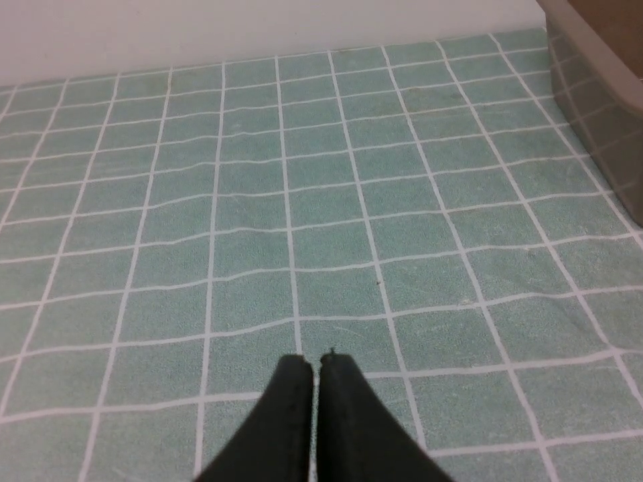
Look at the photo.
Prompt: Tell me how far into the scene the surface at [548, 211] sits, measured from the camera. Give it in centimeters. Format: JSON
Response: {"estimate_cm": 36.3}

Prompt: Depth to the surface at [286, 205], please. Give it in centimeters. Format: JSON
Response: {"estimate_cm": 38.3}

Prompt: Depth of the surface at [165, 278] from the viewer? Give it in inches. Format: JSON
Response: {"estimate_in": 13.3}

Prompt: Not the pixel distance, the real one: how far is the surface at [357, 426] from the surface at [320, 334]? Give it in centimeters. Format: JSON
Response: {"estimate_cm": 21.5}

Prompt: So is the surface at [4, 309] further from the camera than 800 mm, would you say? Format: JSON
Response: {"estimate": false}

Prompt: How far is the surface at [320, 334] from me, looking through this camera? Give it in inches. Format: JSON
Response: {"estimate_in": 11.9}

